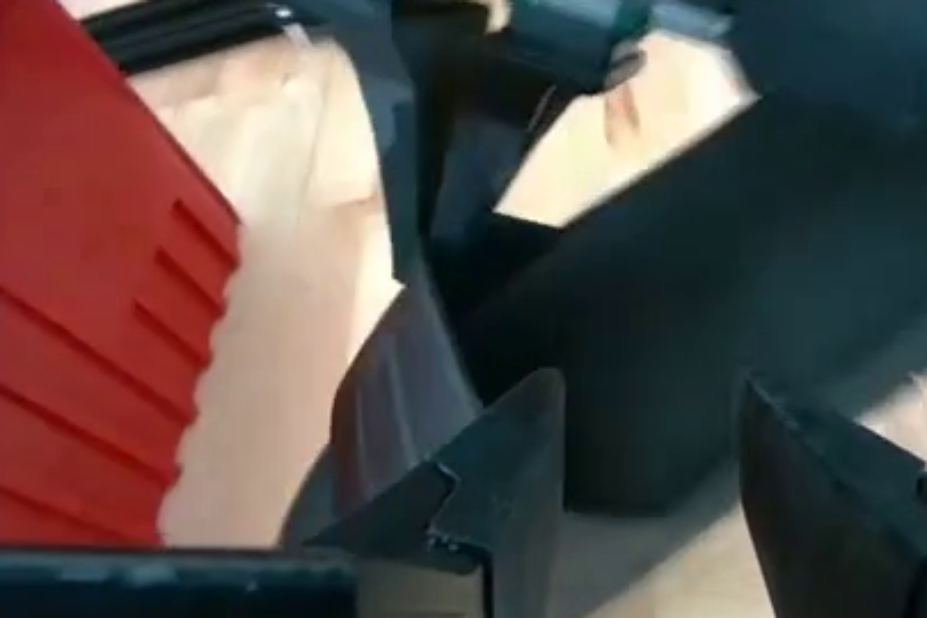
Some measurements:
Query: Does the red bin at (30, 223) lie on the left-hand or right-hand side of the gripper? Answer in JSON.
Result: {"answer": "left"}
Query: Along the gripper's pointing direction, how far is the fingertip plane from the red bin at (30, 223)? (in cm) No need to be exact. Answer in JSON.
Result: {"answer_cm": 18}
